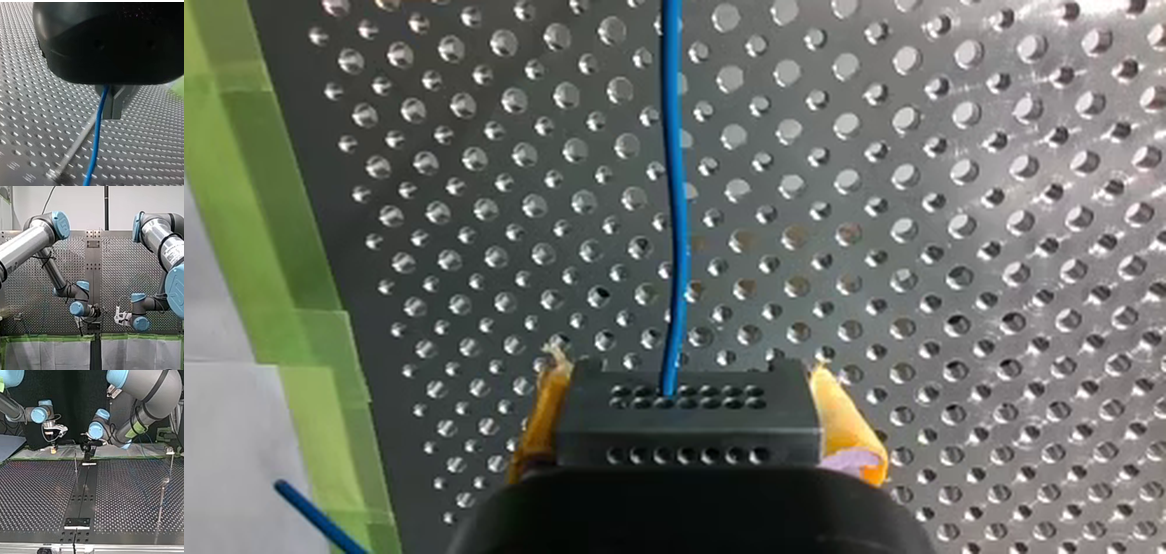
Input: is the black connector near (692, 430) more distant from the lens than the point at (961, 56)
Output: nope
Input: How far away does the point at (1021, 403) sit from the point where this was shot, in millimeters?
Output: approximately 282mm
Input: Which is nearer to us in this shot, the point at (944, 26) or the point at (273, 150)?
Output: the point at (944, 26)
